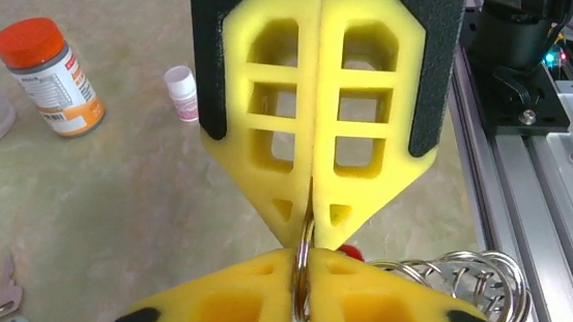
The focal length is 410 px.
**Question:** Which way could the loose key seen at (x=5, y=297) slide in the image and risk hitting the small white cap seen at (x=181, y=92), left or right?
Options: left | right
**Answer:** right

**Question:** With the camera turned upside down around its lens axis, which side of the orange-capped bottle seen at (x=52, y=75) would the small white cap seen at (x=181, y=92) be on, left or right?
Options: right | left
**Answer:** left

**Question:** Reading the image from its top edge downward, does the loose key seen at (x=5, y=297) come after the orange-capped bottle seen at (x=52, y=75)?
Options: yes | no
**Answer:** yes

